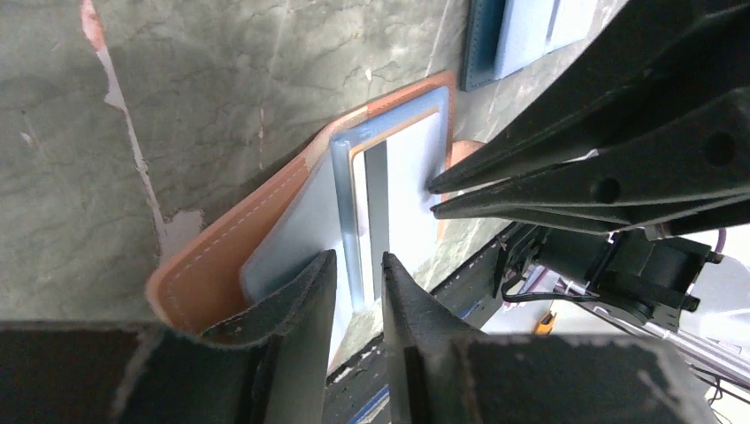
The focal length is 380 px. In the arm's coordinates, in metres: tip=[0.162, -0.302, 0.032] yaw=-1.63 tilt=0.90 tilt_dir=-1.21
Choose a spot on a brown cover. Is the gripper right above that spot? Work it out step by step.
Brown cover: pixel (194, 291)
Going straight down, the gripper lands at: (330, 242)
Offset right in the image ≈ -0.055 m
Offset up in the image ≈ 0.010 m (as if seen from straight overhead; perspective puts the point's pixel below the landing spot)
Image right, in the arm's axes = (cos(yaw), sin(yaw)) = (cos(-1.63), sin(-1.63)) = (-0.059, -0.998)
Image up, in the arm's axes = (-sin(yaw), cos(yaw)) = (0.998, -0.059)
Move = offset right * image right + offset up * image up = -0.055 * (-0.059, -0.998) + 0.010 * (0.998, -0.059) = (0.013, 0.054) m
Goal = tip + move = (0.162, -0.302) + (0.013, 0.054) = (0.175, -0.248) m
Length of the move = sqrt(0.013^2 + 0.054^2) = 0.056 m
Lined up (within 0.02 m)? 0.056 >= 0.02, so no
